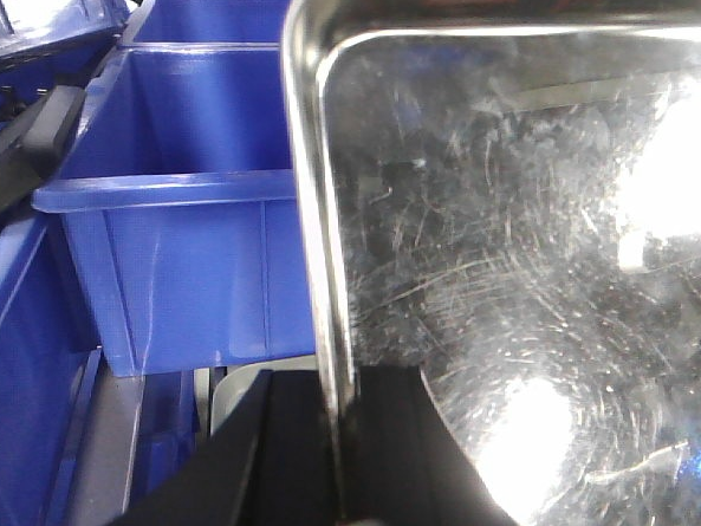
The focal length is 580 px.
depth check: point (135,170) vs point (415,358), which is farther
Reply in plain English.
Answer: Comparing point (415,358) and point (135,170), the more distant object is point (135,170).
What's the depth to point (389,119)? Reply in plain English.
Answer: Relative to the camera, point (389,119) sits at a depth of 16.2 cm.
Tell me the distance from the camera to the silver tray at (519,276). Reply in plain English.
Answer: The silver tray at (519,276) sits 17.5 cm from the camera.
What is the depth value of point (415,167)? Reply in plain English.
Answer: From where the picture was taken, point (415,167) is about 16.3 cm away.
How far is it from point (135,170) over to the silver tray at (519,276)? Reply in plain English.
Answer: The distance separating point (135,170) and the silver tray at (519,276) is roughly 53.4 cm.
